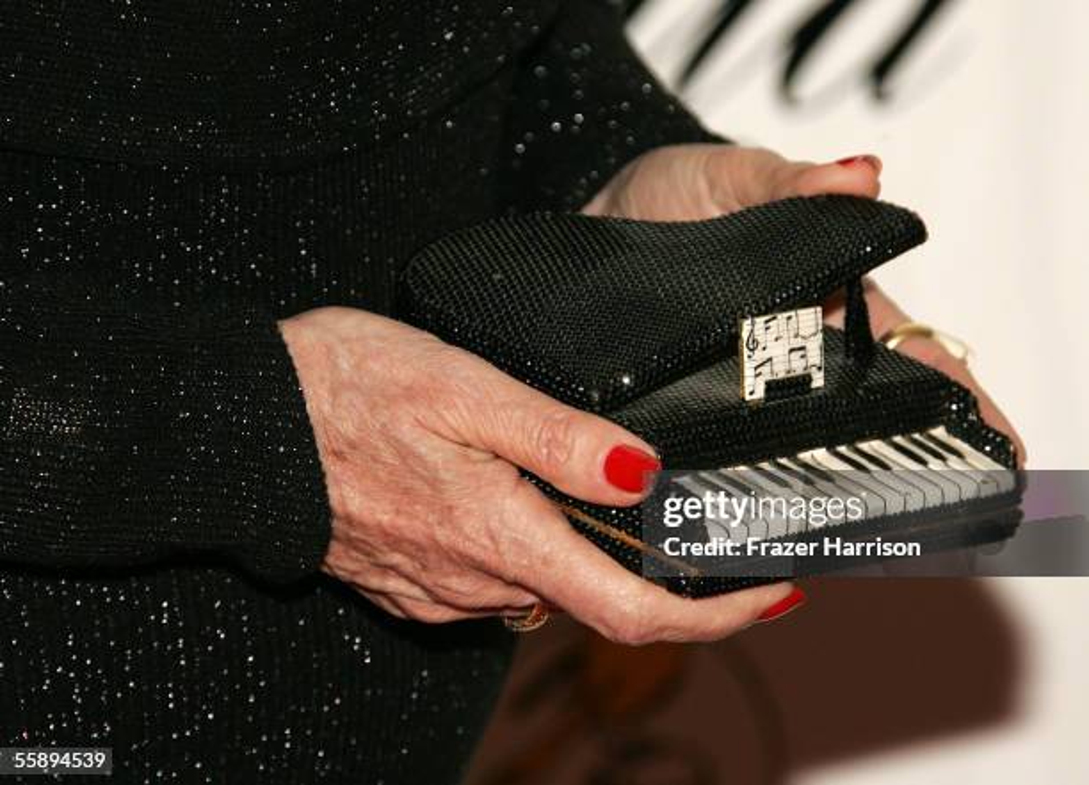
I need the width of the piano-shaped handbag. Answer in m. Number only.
0.105
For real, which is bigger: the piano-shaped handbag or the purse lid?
piano-shaped handbag
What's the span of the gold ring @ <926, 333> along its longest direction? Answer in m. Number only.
0.026
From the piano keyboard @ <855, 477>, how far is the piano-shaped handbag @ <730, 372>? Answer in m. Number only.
0.045
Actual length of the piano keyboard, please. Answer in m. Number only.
0.087
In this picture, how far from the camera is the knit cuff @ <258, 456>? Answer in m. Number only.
0.642
